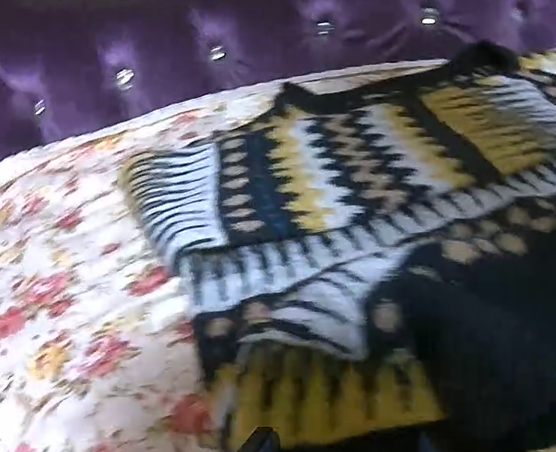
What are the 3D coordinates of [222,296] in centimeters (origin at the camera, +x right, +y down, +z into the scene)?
(-2.4, 3.0, 23.7)

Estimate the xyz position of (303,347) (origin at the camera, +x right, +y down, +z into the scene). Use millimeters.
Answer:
(9, 43, 197)

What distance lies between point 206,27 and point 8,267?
27.5cm

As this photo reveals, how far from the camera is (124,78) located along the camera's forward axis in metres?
0.494

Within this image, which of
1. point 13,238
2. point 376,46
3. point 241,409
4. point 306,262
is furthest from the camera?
point 376,46

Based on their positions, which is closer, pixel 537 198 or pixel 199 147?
pixel 537 198

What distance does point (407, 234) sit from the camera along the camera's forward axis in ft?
0.830

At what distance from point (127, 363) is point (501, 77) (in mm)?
320

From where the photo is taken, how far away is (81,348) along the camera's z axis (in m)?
0.240

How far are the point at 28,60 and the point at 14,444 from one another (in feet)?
1.288

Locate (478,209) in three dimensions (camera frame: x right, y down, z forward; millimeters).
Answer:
(96, -9, 257)

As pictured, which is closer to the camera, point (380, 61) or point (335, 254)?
point (335, 254)

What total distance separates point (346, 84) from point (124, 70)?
0.205m

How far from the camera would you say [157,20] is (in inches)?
18.93

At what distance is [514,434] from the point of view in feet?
0.480

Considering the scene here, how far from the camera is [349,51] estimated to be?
1.553 feet

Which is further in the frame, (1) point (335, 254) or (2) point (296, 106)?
(2) point (296, 106)

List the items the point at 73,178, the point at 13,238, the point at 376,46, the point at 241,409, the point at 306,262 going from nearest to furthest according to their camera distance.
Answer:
1. the point at 241,409
2. the point at 306,262
3. the point at 13,238
4. the point at 73,178
5. the point at 376,46

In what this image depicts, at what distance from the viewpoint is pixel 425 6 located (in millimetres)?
456

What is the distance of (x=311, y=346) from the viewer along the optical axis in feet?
0.647

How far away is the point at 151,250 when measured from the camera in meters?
0.297

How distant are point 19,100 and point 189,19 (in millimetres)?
176

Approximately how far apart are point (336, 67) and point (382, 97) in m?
0.083
